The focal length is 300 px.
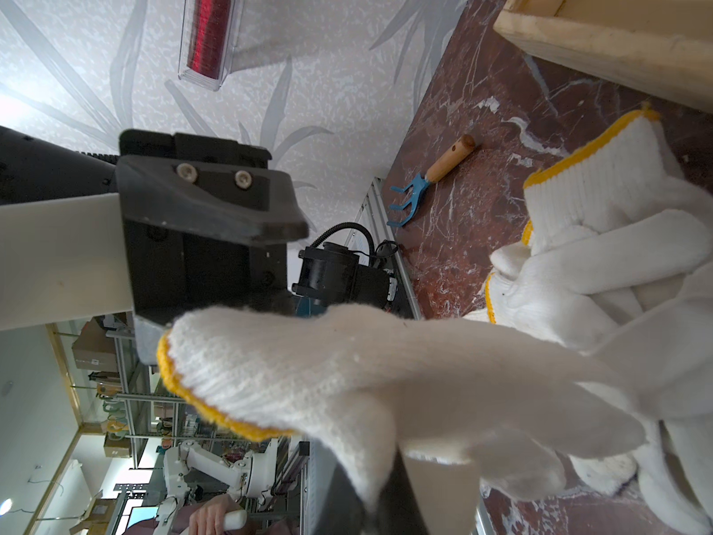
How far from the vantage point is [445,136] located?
0.450 m

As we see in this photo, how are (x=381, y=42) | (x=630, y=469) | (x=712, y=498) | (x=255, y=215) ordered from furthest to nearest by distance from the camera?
1. (x=381, y=42)
2. (x=630, y=469)
3. (x=712, y=498)
4. (x=255, y=215)

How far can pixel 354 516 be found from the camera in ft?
0.207

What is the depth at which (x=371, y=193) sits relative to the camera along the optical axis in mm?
708

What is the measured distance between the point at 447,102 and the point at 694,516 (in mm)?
482

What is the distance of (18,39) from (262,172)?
0.700 m

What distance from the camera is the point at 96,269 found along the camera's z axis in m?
0.127

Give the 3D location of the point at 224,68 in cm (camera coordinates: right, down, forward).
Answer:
(-20.4, -28.8, 47.8)

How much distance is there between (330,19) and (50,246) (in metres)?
0.575

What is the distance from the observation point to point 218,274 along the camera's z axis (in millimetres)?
148

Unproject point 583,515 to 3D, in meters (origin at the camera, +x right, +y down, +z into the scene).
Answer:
(0.145, 0.147, 0.184)

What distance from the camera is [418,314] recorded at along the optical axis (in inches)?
16.28

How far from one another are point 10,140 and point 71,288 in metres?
0.093

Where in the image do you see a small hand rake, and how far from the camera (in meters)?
(448, 163), 0.394 meters

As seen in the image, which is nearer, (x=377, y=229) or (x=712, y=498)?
(x=712, y=498)

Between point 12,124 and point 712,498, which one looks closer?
point 712,498

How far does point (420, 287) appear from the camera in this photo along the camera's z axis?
42.4 cm

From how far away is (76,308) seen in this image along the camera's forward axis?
0.125 meters
